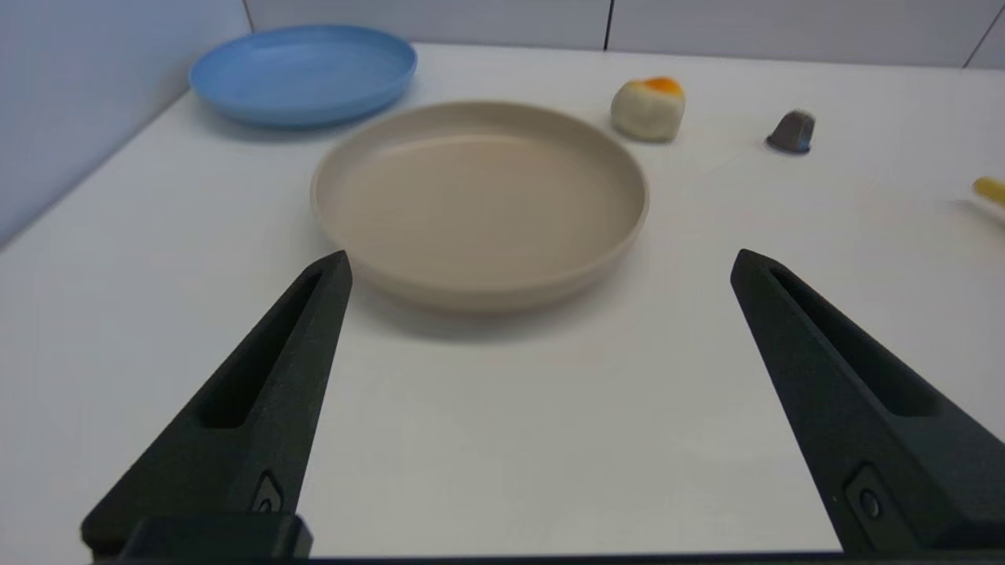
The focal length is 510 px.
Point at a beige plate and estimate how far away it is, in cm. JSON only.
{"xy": [480, 201], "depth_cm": 34.9}
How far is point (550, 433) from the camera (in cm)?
22.9
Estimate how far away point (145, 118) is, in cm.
43.1
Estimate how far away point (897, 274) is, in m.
0.312
